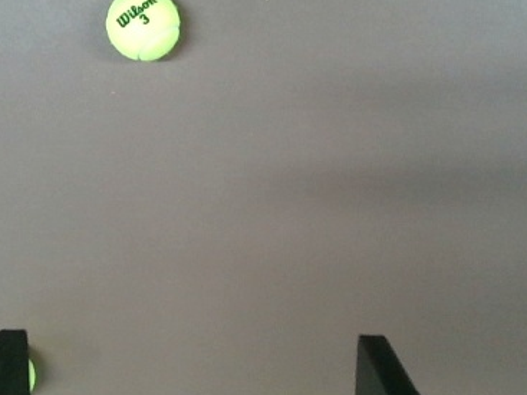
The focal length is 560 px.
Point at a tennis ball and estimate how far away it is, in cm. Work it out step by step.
Pixel: (142, 20)
Opposite edges: (106, 23), (180, 23)
Apparent span = 180 - 106 = 74 px
Real span ~ 6.7 cm
Distance from the camera = focal length * real span / apparent span = 560 * 6.7 / 74 = 50.7 cm
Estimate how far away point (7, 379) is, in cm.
13.8
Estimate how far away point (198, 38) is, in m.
0.564
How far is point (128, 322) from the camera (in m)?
0.631
